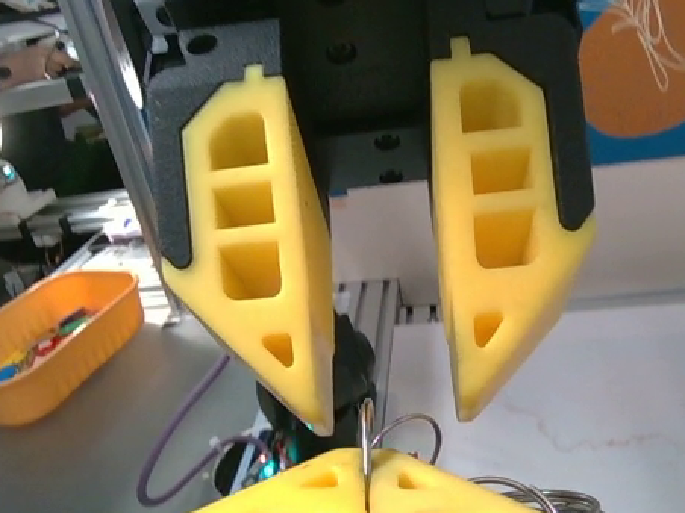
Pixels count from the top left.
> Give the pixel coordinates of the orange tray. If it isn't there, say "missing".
x=26, y=348
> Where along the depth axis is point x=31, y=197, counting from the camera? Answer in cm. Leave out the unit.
126
